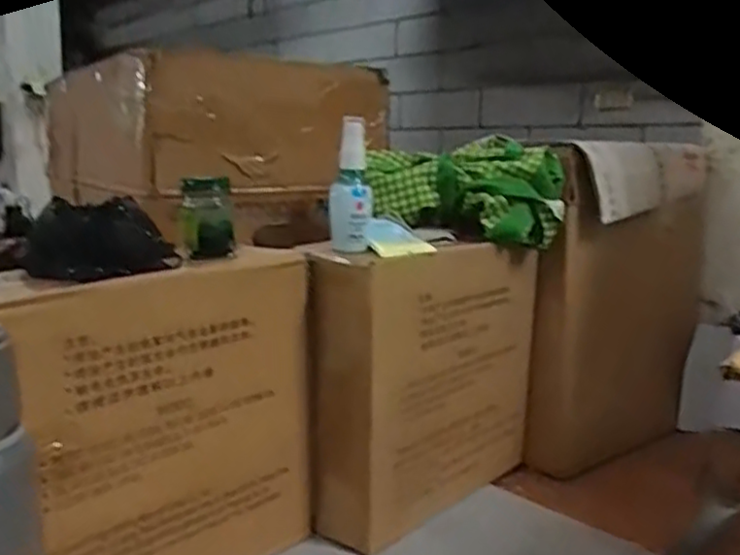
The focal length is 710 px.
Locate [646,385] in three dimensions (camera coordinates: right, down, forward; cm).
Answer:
(35.2, 13.8, 90.1)

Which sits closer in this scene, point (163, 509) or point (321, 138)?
point (163, 509)

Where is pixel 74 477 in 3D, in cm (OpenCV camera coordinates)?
(-20.7, 14.0, 49.5)

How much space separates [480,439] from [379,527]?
161 mm

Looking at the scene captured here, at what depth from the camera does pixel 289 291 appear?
0.623 meters

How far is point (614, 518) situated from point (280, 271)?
49.0cm

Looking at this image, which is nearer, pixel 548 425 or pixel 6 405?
pixel 6 405

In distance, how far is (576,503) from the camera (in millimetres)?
823

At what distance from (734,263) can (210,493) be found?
2.611 ft

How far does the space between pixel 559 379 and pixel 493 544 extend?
23.4 cm

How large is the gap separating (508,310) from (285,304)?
0.270 metres

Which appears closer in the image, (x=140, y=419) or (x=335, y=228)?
(x=140, y=419)

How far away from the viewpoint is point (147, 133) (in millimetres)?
754

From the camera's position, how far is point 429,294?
66.2cm

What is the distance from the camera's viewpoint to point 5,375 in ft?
1.157

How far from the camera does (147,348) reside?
1.733ft

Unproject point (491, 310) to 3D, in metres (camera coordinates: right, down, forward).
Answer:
(0.129, 0.035, 0.747)

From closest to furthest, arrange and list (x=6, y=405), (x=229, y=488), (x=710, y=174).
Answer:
(x=6, y=405) → (x=229, y=488) → (x=710, y=174)

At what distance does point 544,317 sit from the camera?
2.647 feet

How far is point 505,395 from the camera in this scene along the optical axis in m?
0.782

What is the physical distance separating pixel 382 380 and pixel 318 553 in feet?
0.544

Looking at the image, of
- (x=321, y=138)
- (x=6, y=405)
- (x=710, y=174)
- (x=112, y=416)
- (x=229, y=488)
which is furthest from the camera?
(x=710, y=174)

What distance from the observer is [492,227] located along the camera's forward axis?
72.5cm
